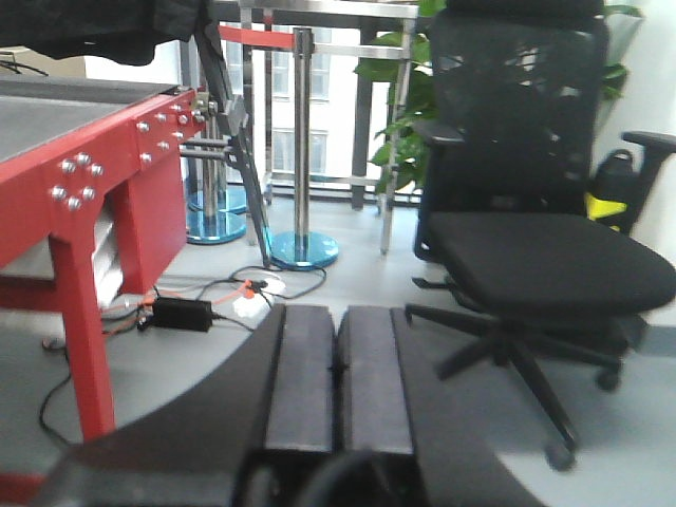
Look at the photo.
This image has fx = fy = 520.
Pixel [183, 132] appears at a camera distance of 0.94m.
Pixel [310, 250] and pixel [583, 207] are 1.02m apart.
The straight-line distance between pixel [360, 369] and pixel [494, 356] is 1.53m.
